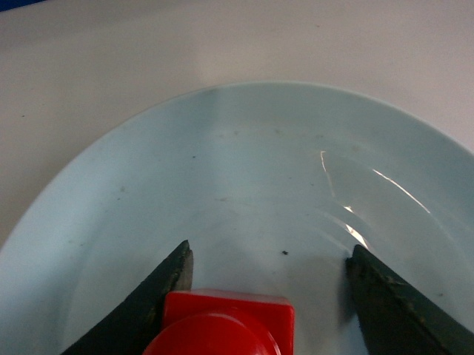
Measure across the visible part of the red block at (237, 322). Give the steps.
True size ≈ 3.0 cm
Opposite edges: (162, 322), (293, 322)
Size in pixels = 293 - 162 = 131 px
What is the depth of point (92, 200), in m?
0.116
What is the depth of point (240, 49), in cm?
13.9
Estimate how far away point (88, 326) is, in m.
0.103
